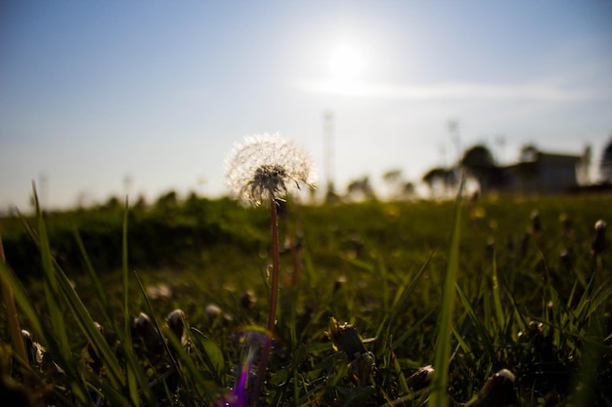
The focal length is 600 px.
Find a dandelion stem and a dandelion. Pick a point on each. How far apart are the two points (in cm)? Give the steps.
Dandelion stem: pixel (273, 302), depth ≈ 26.3 cm
Dandelion: pixel (261, 186), depth ≈ 29.6 cm
Difference in the image plane ≈ 5.2 cm
Depth difference = 29.6 - 26.3 = 3.3 cm
Distance = sqrt(difference in the image plane^2 + depth difference^2) = sqrt(5.2^2 + 3.3^2) = 6.2 cm
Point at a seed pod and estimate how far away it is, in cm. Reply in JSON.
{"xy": [147, 333], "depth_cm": 34.3}
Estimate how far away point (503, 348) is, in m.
0.31
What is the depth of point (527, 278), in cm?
46.4
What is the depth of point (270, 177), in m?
0.30
